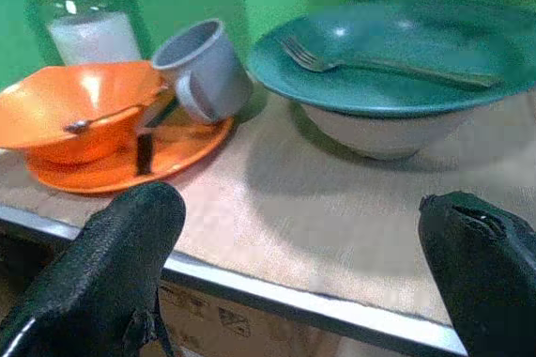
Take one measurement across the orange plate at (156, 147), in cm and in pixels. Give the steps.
Actual size ≈ 16.9 cm
Endpoints: (43, 183), (232, 124)
Size in the image = √((232 - 43)² + (183 - 124)²) = 198 px
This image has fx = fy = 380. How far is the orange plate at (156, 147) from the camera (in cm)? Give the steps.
Depth = focal length · actual size / size in the image = 380 · 16.9 / 198 = 32.4 cm
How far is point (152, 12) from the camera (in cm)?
49.0
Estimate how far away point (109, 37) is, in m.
0.47
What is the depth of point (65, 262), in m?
0.06
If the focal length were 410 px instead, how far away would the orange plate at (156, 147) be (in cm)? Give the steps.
Depth = focal length · actual size / size in the image = 410 · 16.9 / 198 = 35.0 cm
